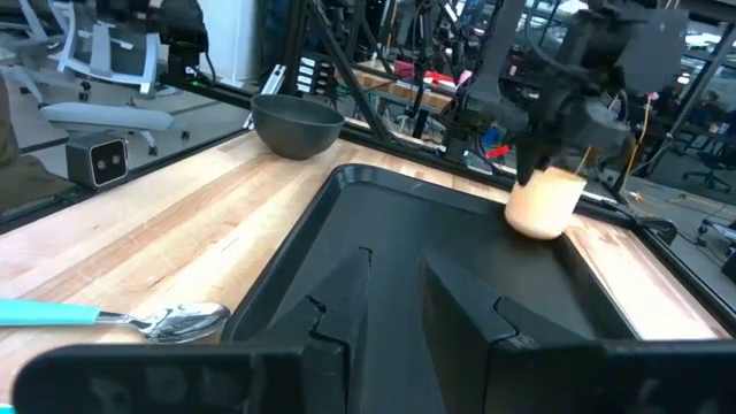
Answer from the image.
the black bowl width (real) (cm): 12.9
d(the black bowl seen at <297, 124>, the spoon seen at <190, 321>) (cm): 35.1
